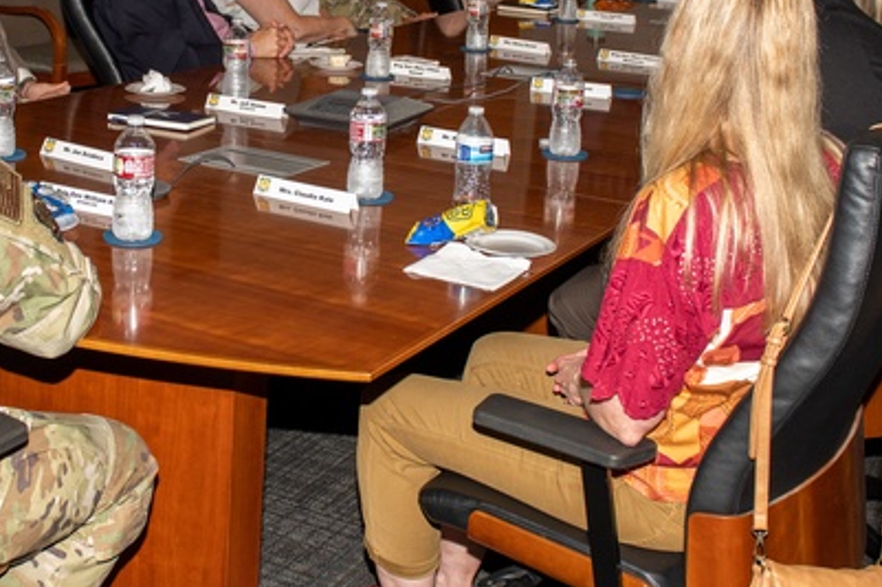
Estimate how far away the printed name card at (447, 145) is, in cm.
352.9
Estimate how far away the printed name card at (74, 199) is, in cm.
285.4
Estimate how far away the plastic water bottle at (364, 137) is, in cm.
307.8
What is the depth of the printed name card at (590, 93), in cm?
425.4
